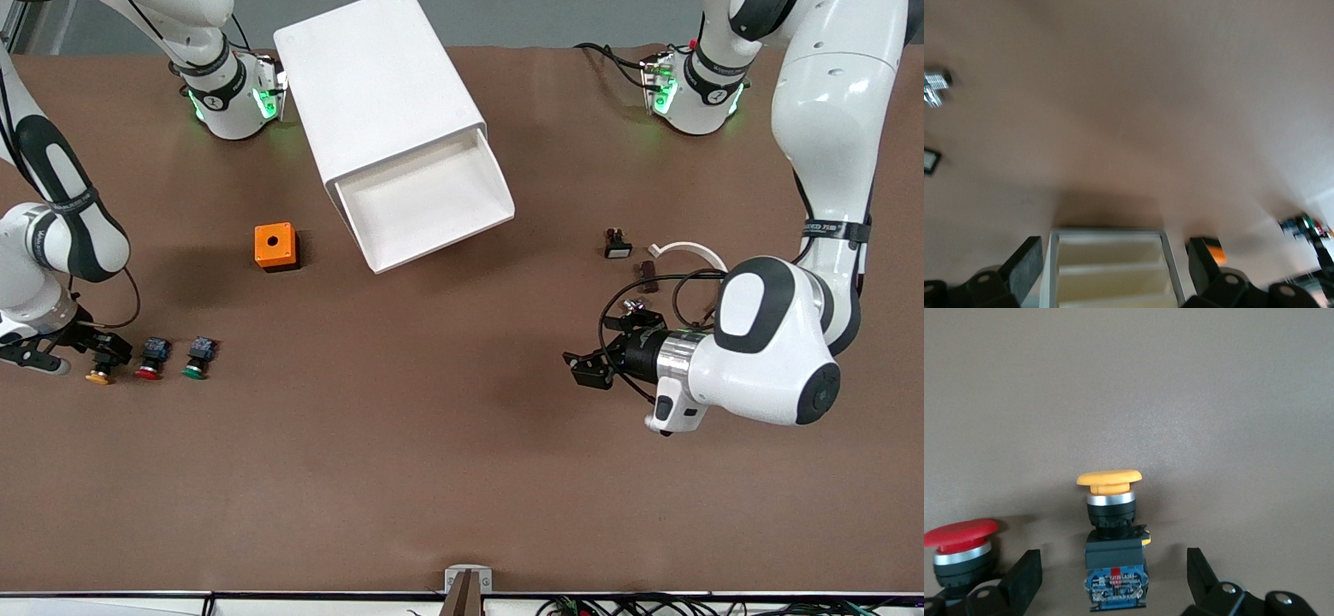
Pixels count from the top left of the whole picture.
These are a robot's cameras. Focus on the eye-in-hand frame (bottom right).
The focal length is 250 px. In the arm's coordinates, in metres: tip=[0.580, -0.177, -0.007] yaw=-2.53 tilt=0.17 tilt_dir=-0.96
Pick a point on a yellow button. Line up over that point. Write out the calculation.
Yellow button: at (1111, 520)
Going straight down, the gripper lands at: (1114, 553)
Gap right in the picture ≈ 0.000 m
Gap up in the picture ≈ 0.024 m
Picture right, in the arm's axes = (cos(yaw), sin(yaw)) = (cos(-2.53), sin(-2.53)) = (-0.819, -0.574)
Picture up, in the arm's axes = (-sin(yaw), cos(yaw)) = (0.574, -0.819)
Move = gap right × picture right + gap up × picture up = 0.000 × (-0.819, -0.574) + 0.024 × (0.574, -0.819) = (0.014, -0.020) m
New position = tip + move = (0.580, -0.177) + (0.014, -0.020) = (0.594, -0.197) m
Distance to move = √(0.014² + (-0.020)²) = 0.024 m
Already lined up (within 0.02 m)? 0.024 ≥ 0.02, so no
